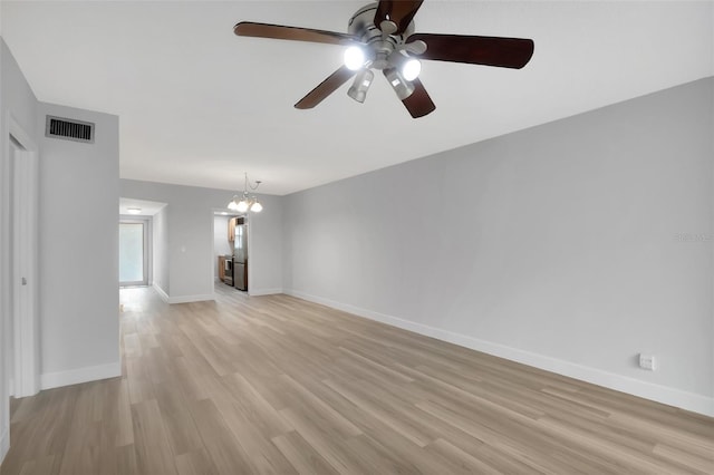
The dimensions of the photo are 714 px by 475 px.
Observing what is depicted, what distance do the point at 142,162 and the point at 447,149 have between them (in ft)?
14.6

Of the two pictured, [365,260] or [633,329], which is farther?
[365,260]

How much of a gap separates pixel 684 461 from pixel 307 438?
2291mm

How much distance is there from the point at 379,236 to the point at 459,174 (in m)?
1.73

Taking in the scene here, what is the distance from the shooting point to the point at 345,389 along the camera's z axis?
9.53 ft

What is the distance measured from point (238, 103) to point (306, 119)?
0.67m

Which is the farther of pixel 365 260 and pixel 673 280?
pixel 365 260

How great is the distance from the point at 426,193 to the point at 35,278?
4242 millimetres

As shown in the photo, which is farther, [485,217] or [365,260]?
[365,260]

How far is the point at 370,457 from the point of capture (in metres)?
1.98

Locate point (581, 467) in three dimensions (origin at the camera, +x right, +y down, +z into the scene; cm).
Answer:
(130, 133, 190)

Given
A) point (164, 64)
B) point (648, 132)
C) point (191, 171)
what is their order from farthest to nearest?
point (191, 171) > point (648, 132) > point (164, 64)

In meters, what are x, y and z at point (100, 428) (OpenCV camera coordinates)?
(-1.77, 1.33, 2.27)

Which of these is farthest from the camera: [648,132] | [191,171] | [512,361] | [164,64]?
[191,171]

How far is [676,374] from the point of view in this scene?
8.49ft

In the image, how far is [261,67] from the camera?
230 centimetres

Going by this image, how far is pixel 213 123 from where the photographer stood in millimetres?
3314

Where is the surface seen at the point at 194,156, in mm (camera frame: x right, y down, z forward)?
(-2259, -1125, 4566)

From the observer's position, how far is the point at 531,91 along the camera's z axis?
2.67 meters

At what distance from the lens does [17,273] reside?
8.72ft

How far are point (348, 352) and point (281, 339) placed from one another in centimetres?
104

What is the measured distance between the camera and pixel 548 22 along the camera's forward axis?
1.85 meters

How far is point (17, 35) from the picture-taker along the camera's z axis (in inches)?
77.2
